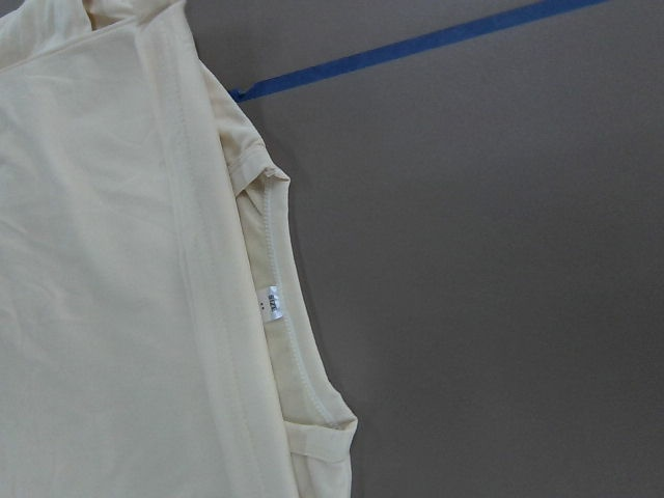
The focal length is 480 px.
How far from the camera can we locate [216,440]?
0.292 m

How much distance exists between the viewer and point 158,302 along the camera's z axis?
309 millimetres

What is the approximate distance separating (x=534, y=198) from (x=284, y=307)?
0.156 meters

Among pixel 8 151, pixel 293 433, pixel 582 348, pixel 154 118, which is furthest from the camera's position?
pixel 8 151

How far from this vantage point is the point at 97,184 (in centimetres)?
32.4

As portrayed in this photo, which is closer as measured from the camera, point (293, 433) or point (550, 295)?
point (550, 295)

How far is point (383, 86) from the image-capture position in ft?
0.942

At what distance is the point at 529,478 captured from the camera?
0.253m

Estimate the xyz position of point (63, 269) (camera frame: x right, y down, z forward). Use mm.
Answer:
(-183, 15, 325)

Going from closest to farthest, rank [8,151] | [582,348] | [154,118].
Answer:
[582,348], [154,118], [8,151]

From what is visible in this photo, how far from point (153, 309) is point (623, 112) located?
0.299 meters

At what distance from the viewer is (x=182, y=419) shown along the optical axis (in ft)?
0.980

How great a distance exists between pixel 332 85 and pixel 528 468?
24.3cm

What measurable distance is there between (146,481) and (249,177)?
20.1cm

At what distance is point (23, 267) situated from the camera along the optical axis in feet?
1.098

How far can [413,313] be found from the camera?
27.4 centimetres

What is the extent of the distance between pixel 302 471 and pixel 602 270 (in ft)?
0.662

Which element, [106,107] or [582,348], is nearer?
[582,348]

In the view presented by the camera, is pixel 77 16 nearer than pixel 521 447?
No

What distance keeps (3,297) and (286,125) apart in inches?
9.19

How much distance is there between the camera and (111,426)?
310 millimetres

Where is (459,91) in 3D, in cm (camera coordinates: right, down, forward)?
(7.3, -9.0, 27.8)

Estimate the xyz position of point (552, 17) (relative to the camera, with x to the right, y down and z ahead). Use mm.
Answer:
(123, -130, 269)
